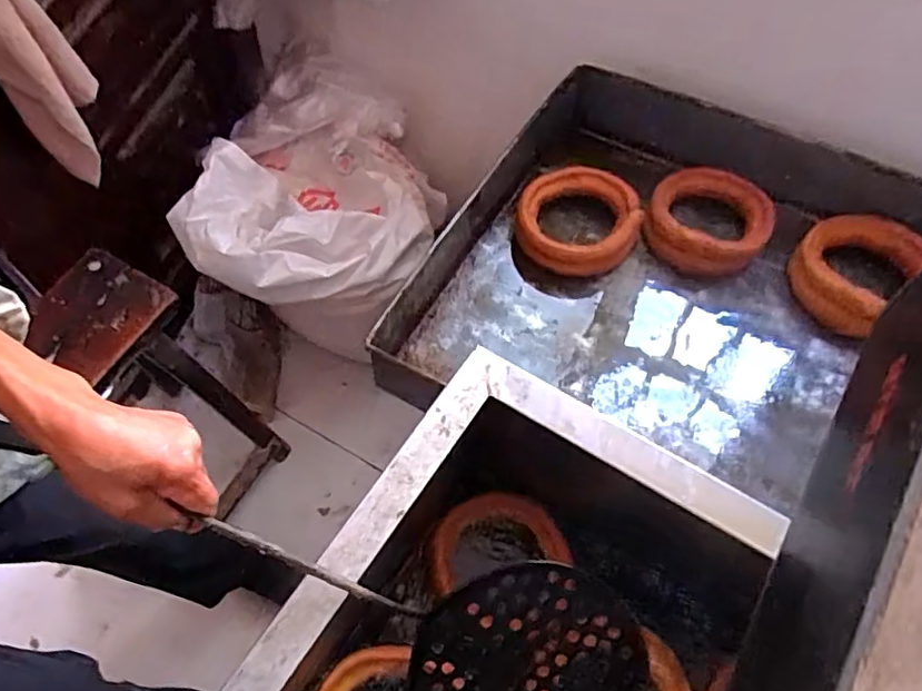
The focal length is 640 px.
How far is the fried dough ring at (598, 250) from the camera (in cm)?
90.9
